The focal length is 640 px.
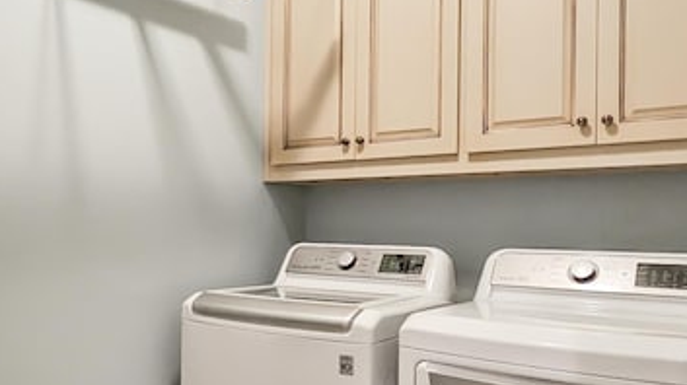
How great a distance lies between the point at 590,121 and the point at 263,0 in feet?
4.14

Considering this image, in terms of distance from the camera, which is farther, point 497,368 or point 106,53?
point 106,53

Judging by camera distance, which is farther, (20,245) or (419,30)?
(419,30)

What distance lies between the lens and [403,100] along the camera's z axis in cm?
221

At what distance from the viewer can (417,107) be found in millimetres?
2183

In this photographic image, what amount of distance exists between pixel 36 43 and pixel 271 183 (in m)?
1.10

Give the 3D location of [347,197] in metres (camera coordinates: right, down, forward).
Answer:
(0.01, 0.02, 2.69)

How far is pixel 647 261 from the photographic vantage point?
190 centimetres

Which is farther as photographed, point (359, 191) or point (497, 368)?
point (359, 191)

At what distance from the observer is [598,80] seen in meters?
1.92

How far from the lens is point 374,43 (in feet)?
7.47

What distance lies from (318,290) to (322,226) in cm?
58

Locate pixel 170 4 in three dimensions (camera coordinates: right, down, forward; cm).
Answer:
(-57, -62, 210)

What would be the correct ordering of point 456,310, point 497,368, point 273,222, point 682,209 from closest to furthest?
point 497,368 → point 456,310 → point 682,209 → point 273,222

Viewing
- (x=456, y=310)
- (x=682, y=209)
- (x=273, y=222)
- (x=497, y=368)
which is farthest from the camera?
(x=273, y=222)

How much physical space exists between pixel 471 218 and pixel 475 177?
169 millimetres

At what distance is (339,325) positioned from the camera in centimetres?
165

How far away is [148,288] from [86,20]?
33.0 inches

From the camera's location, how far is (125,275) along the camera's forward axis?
1911 millimetres

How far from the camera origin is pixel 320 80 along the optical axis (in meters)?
2.38

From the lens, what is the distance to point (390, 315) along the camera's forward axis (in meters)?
1.70

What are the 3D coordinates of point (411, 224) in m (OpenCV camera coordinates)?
(0.25, 0.13, 2.55)

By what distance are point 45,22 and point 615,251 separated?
181 cm
